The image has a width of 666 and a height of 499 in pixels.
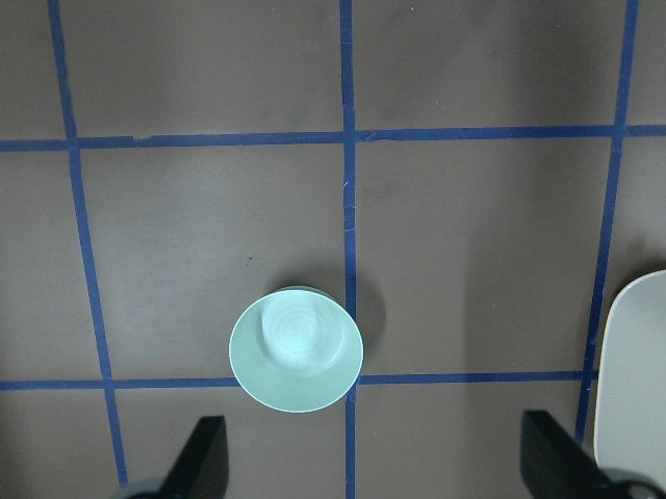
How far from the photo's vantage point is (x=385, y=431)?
19.62 inches

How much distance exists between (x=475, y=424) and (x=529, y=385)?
0.223ft

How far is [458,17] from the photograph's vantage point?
1.302 ft

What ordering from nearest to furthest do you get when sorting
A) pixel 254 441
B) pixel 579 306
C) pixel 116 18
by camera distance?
1. pixel 116 18
2. pixel 579 306
3. pixel 254 441

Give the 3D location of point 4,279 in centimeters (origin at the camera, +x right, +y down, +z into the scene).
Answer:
(-31.3, 2.8, 45.7)

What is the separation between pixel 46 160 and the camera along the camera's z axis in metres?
0.428

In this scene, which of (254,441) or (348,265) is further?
(254,441)

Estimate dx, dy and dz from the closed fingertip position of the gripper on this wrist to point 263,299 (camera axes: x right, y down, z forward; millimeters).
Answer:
(-73, -14, 255)

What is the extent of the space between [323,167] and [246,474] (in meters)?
0.333

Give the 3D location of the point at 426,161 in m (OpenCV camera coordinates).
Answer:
(0.080, -0.078, 0.427)

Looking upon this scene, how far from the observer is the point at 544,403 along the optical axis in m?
0.490

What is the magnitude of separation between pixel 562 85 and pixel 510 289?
0.609 ft

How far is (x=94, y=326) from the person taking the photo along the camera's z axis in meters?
0.469

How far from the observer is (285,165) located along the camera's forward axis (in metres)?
0.429

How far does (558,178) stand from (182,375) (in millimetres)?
402

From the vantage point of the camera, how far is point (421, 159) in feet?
1.400

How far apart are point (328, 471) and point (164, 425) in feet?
0.579

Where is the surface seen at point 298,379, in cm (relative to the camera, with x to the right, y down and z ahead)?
(-3.6, 12.8, 47.4)

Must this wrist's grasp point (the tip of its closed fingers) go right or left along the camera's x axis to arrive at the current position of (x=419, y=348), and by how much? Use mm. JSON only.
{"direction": "right", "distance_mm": 71}

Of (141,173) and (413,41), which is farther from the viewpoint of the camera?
(141,173)

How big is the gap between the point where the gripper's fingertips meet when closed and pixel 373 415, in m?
0.352

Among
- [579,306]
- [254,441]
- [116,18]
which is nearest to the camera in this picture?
[116,18]

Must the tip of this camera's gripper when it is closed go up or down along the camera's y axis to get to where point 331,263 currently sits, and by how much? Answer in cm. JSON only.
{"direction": "up", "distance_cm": 4.5}

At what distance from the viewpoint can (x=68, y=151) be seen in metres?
0.426

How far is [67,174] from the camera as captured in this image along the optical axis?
43.1cm

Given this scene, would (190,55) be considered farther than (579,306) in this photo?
No

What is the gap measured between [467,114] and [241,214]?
217mm
